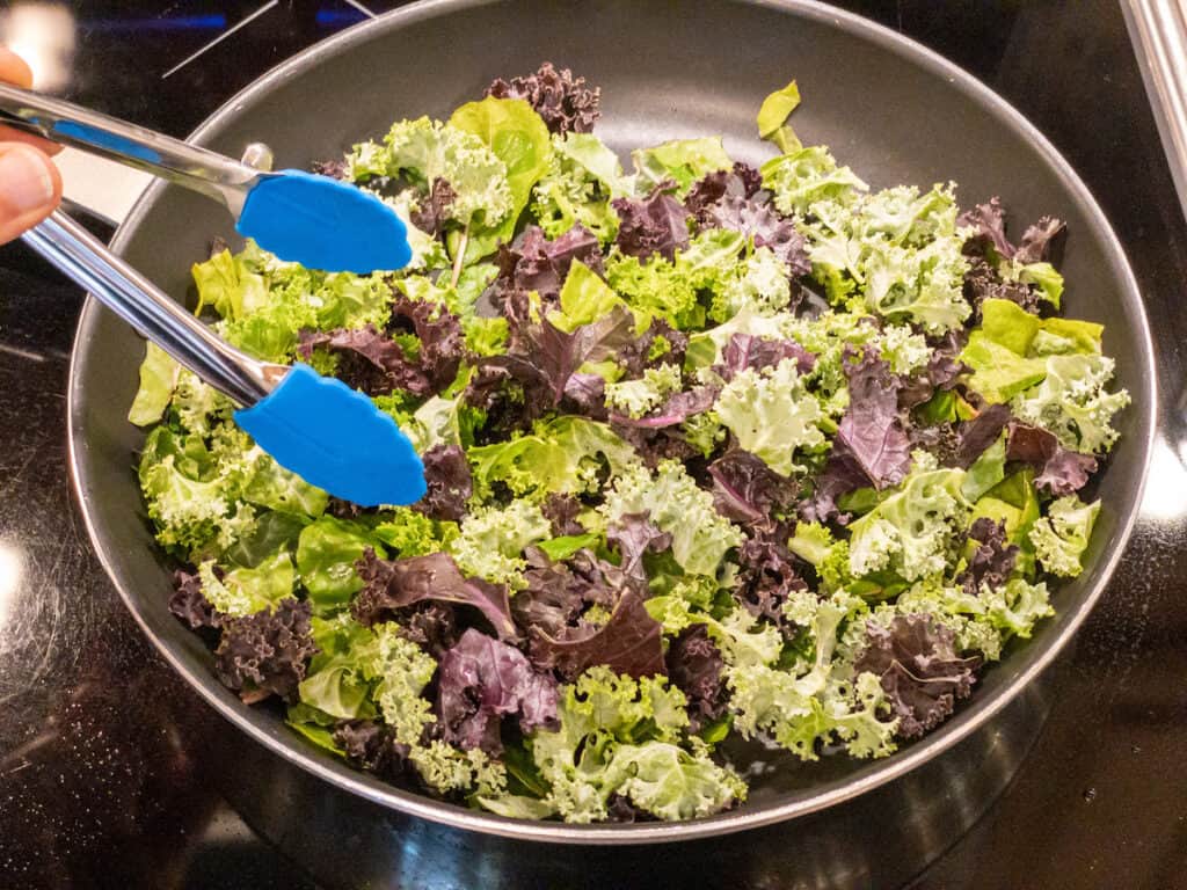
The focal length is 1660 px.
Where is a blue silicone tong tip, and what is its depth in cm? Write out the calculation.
Pixel: (264, 389)
Edge pixels: (34, 230), (417, 500)
Apparent size = √((417 - 34)² + (500 - 230)²) = 469 px
Real size ≈ 4.8 cm
Distance from the camera = focal length × real size / apparent size = 1660 × 4.8 / 469 = 17.0 cm
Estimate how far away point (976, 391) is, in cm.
20.5
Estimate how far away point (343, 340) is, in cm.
20.4
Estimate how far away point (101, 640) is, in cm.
20.3
